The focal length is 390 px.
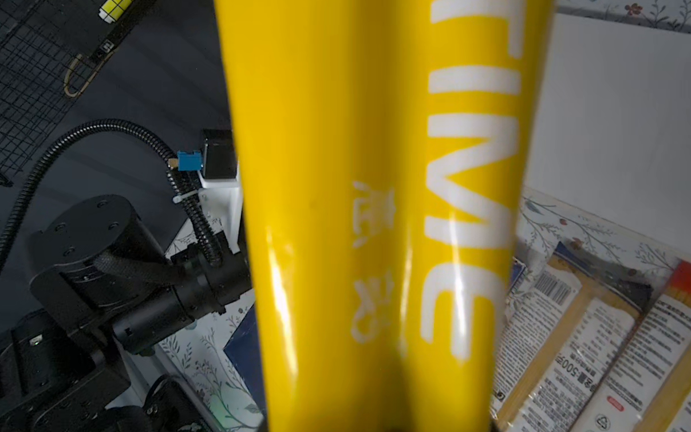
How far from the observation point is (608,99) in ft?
1.134

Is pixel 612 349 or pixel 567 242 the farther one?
pixel 567 242

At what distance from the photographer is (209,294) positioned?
34.4 cm

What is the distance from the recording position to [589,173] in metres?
0.338

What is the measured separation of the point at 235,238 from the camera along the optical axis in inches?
13.31

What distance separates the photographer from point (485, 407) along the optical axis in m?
0.065

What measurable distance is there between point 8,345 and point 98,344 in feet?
0.203

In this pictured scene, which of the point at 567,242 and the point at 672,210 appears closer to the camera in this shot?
the point at 672,210

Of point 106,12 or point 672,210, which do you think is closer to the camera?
point 672,210

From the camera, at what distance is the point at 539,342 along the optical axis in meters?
0.358

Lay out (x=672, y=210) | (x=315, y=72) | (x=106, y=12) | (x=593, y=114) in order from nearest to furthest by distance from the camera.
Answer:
(x=315, y=72) < (x=672, y=210) < (x=593, y=114) < (x=106, y=12)

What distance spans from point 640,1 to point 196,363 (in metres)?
0.727

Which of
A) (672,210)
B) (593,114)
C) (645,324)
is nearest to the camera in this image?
(672,210)

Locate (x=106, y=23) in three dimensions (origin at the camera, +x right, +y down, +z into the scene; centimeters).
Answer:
(-24.6, -18.8, 39.9)

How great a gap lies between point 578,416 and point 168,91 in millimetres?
662

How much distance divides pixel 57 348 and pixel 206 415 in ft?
0.894

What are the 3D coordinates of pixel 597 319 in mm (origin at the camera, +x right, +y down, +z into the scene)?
(226, 85, 339)

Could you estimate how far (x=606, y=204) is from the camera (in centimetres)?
32.5

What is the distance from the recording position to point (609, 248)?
370 millimetres

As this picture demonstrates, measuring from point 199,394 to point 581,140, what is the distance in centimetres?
54.4

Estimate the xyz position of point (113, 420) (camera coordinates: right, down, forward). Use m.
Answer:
(-0.226, 0.185, 0.434)

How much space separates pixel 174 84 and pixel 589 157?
600 mm

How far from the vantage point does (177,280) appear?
330mm
